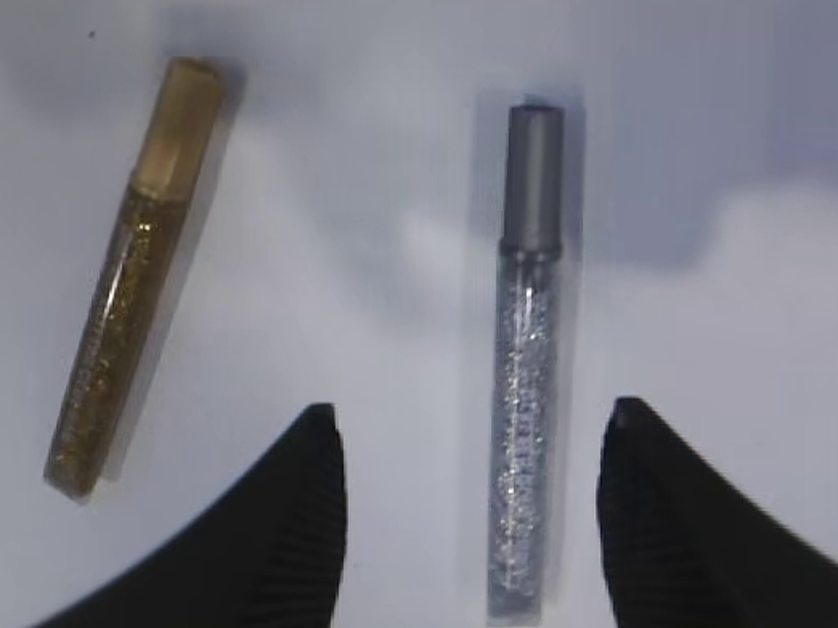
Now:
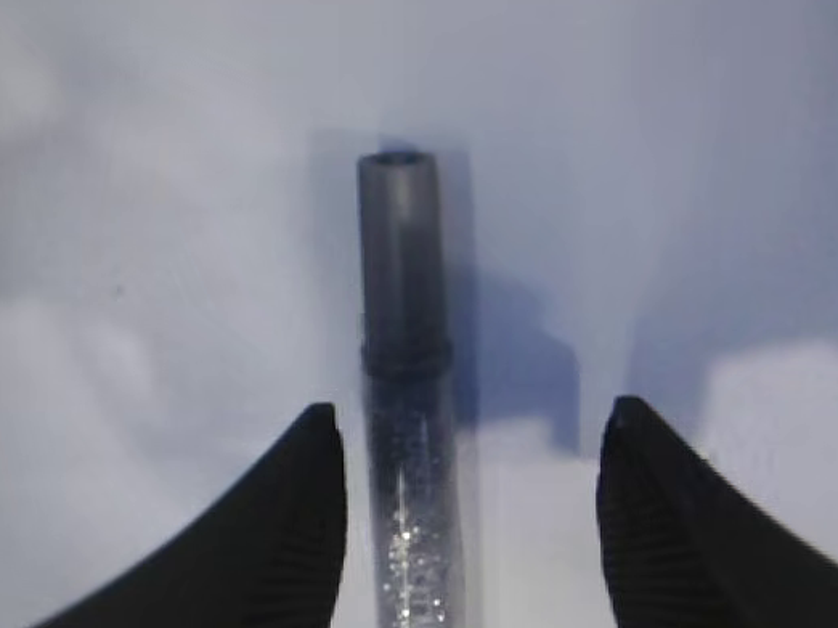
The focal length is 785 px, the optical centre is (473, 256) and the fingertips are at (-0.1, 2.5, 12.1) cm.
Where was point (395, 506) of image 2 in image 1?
[512, 351]
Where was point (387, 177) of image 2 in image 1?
[530, 120]
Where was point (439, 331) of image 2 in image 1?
[555, 231]
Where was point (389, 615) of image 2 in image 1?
[500, 438]
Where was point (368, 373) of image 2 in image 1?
[503, 256]
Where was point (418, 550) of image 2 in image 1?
[526, 387]
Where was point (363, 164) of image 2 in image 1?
[514, 110]
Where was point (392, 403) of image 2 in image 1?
[516, 280]
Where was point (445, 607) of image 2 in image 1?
[542, 434]
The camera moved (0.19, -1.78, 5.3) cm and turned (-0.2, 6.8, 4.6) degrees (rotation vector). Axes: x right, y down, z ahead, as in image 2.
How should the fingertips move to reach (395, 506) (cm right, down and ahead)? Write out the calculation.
Match in image 1: (512, 351)
Lens distortion: small
Corrected for the turn = (512, 351) rotated by (0.2, -6.8, -4.6) degrees = (426, 349)
Shift in y = 349 − 506 = -157 px
Pixels from centre = 349 − 256 = 93 px
Depth = (focal length × move down − pixels from centre × move ahead) ÷ shift = (785 × (-1.78) − 93 × 5.3) ÷ (-157) = (-1397.3 − 492.9) ÷ (-157) = -1890.2 ÷ (-157) = 12.0 cm
Right of the camera = (x − centre x) × depth ÷ focal length = (395 − 473) × 12.0 ÷ 785 = -1.2 cm
Down from the camera = (y − centre y) × depth ÷ focal length = (506 − 256) × 12.0 ÷ 785 = 3.8 cm
Offset = (right, down, depth) − fingertips = (-1.2, 3.8, 12.0) − (-0.1, 2.5, 12.1) = (-1.1, 1.3, -0.1) cm
Between the fingers? maybe
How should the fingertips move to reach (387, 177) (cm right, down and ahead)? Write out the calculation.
Match in image 1: (530, 120)
Lens distortion: small
Corrected for the turn = (530, 120) rotated by (0.2, -6.8, -4.6) degrees = (426, 117)
Shift in y = 117 − 177 = -60 px
Pixels from centre = 117 − 256 = -139 px
Depth = (focal length × move down − pixels from centre × move ahead) ÷ shift = (785 × (-1.78) − (-139) × 5.3) ÷ (-60) = (-1397.3 − (-736.7)) ÷ (-60) = -660.6 ÷ (-60) = 11.0 cm
Right of the camera = (x − centre x) × depth ÷ focal length = (387 − 473) × 11.0 ÷ 785 = -1.2 cm
Down from the camera = (y − centre y) × depth ÷ focal length = (177 − 256) × 11.0 ÷ 785 = -1.1 cm
Offset = (right, down, depth) − fingertips = (-1.2, -1.1, 11.0) − (-0.1, 2.5, 12.1) = (-1.1, -3.6, -1.1) cm
Between the fingers? no
